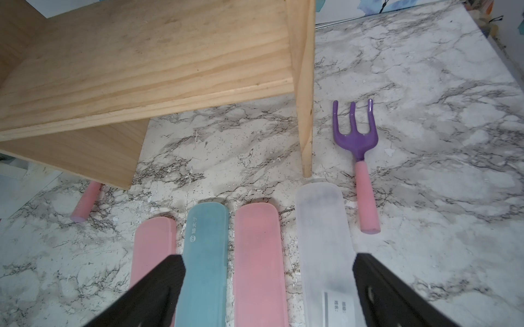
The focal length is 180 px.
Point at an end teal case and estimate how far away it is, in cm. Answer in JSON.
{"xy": [201, 305], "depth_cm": 27.8}
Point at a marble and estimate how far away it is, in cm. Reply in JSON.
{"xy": [415, 58], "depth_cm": 36.2}
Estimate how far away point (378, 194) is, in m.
0.288
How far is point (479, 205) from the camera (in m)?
0.255
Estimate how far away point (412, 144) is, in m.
0.304
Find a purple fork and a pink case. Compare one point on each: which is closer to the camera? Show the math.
Purple fork: pixel (357, 142), depth ≈ 31.8 cm
Pink case: pixel (259, 284), depth ≈ 27.2 cm
Depths: 27.2 < 31.8
Closer to the camera: pink case
